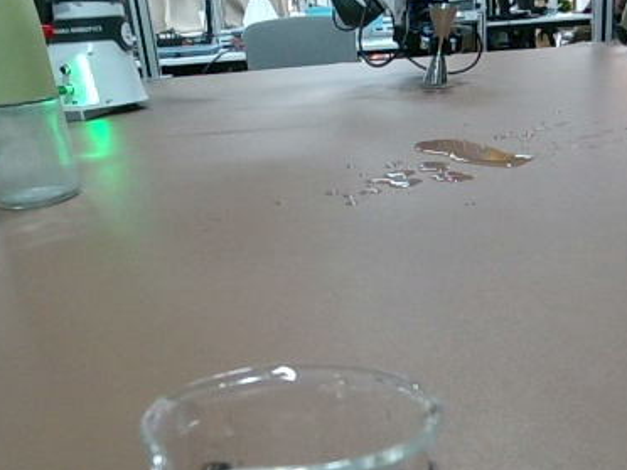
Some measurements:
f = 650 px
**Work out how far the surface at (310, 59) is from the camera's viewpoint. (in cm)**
256.2 centimeters.

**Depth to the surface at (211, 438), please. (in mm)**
177 millimeters.

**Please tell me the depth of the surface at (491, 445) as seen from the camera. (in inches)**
8.1 inches.

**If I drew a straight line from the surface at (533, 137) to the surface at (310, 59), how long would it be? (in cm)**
203.0 centimeters.

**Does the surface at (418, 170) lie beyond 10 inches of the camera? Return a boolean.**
True

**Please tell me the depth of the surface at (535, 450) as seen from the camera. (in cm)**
20.2 centimeters.

